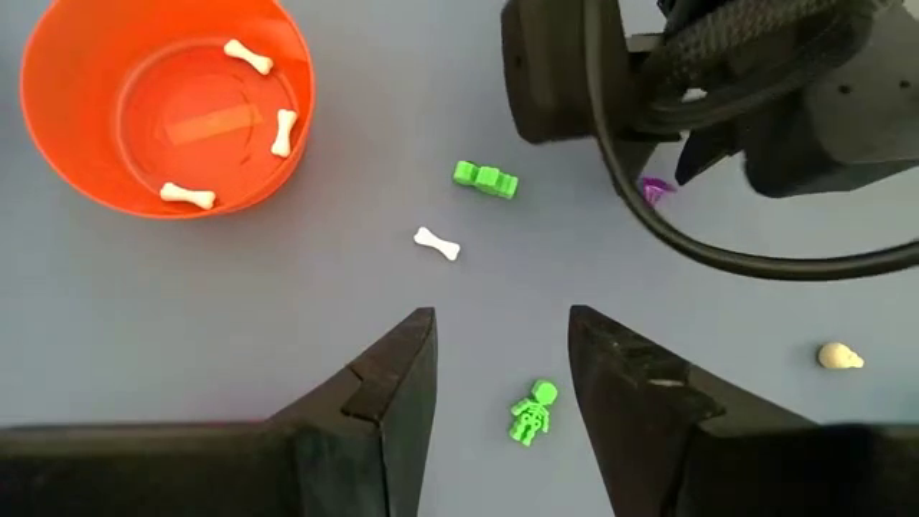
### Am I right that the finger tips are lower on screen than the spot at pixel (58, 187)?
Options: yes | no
yes

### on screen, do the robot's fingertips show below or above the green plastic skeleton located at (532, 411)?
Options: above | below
above

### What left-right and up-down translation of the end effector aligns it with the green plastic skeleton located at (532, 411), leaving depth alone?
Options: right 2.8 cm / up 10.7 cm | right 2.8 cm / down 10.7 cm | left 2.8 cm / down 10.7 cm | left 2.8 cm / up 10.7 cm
right 2.8 cm / down 10.7 cm

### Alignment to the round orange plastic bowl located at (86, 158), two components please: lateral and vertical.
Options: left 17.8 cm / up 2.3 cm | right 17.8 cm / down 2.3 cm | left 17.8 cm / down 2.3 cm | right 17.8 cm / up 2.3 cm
left 17.8 cm / up 2.3 cm

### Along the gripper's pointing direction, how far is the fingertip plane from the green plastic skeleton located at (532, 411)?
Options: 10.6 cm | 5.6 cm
10.6 cm

